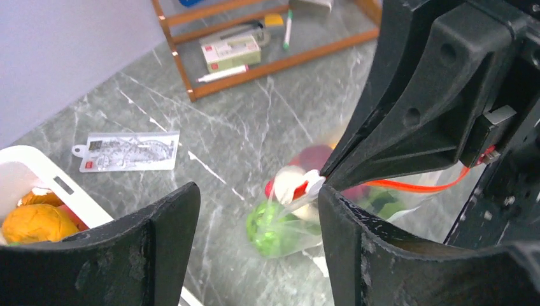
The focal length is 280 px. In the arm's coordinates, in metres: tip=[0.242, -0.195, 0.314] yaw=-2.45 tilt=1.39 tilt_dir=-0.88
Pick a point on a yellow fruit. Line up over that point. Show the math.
Yellow fruit: at (36, 223)
Going straight down, the gripper lands at: (268, 263)
Offset right in the picture: about -0.276 m
Offset up in the picture: about 0.026 m
Picture right, in the arm's axes = (cos(yaw), sin(yaw)) = (cos(-2.45), sin(-2.45)) = (-0.770, -0.638)
Picture up, in the arm's axes = (-sin(yaw), cos(yaw)) = (0.638, -0.770)
Move = offset right * picture right + offset up * picture up = -0.276 * (-0.770, -0.638) + 0.026 * (0.638, -0.770) = (0.229, 0.156) m
New position = tip + move = (0.242, -0.195) + (0.229, 0.156) = (0.471, -0.039) m
Distance to move = sqrt(0.229^2 + 0.156^2) = 0.277 m
Already lined up (within 0.02 m)? 0.277 >= 0.02, so no
